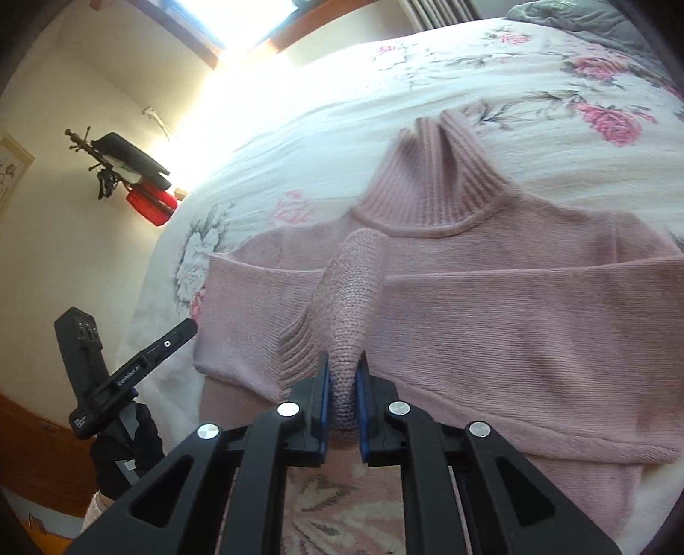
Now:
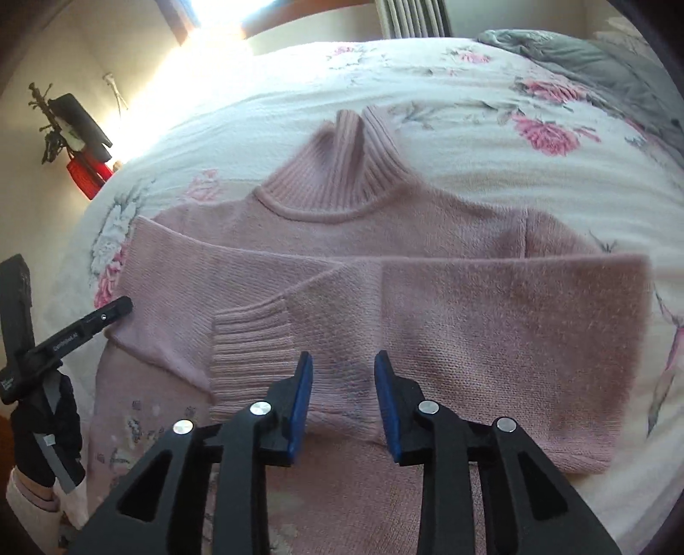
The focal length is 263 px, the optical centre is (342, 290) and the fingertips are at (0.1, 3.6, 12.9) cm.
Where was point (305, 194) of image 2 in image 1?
[405, 209]
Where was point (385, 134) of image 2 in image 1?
[475, 142]
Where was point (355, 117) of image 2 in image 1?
[434, 124]
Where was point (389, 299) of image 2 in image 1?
[505, 311]
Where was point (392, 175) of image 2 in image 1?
[491, 187]
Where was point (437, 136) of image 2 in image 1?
[518, 137]
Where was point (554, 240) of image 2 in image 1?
[640, 241]
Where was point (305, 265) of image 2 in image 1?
[420, 282]
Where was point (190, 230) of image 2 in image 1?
[288, 254]
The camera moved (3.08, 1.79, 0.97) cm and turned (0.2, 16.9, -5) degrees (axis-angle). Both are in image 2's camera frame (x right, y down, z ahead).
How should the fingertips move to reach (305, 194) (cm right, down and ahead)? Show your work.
Same point in image 1: (405, 209)
Lens distortion: too large to triangulate
Estimated depth ≈ 24.4 cm
Right of the camera ≈ -3.6 cm
Down from the camera ≈ -9.5 cm
Offset = (right, down, depth) − fingertips = (-3.6, -9.5, 24.4) − (0.1, 3.6, 12.9) = (-3.7, -13.1, 11.5) cm
Between the fingers? no
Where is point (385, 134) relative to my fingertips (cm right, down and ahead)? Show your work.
Same point in image 1: (475, 142)
Lens distortion: too large to triangulate
Estimated depth ≈ 21.2 cm
Right of the camera ≈ 4.1 cm
Down from the camera ≈ -14.6 cm
Offset = (right, down, depth) − fingertips = (4.1, -14.6, 21.2) − (0.1, 3.6, 12.9) = (4.0, -18.2, 8.3) cm
Between the fingers? no
